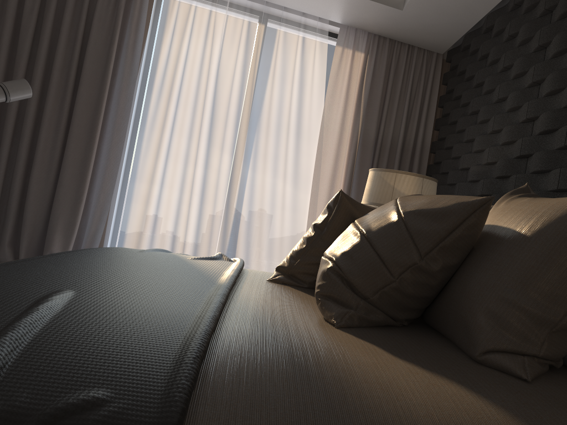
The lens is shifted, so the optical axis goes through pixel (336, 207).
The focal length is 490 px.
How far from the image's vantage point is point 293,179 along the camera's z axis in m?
4.02

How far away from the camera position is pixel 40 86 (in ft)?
11.1

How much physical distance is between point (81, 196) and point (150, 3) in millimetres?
1558

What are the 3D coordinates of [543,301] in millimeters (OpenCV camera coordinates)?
(466, 212, 1100)

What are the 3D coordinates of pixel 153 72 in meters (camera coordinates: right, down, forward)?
(-1.38, -1.02, 3.67)

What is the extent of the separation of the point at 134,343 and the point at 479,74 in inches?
122

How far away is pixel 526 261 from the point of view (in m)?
1.14

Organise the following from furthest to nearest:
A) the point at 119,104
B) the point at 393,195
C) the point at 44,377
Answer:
the point at 119,104
the point at 393,195
the point at 44,377

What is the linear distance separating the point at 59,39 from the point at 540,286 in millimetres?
3578

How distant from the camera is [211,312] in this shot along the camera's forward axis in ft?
3.30

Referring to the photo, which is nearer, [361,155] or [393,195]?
[393,195]

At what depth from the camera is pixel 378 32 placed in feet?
13.4

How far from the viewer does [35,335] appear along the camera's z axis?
2.55 ft

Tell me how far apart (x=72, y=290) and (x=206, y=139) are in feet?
9.51

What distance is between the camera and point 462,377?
97 centimetres

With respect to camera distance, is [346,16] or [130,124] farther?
[346,16]

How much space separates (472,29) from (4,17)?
3424 millimetres

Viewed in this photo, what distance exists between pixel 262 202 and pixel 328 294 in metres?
2.71

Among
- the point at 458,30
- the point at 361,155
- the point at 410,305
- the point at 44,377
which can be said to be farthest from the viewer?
the point at 361,155

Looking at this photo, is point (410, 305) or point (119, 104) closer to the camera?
point (410, 305)

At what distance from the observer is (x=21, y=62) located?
333 cm

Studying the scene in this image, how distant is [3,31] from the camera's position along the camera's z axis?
130 inches

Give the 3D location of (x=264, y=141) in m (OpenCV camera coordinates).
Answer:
(-0.58, -0.53, 3.90)
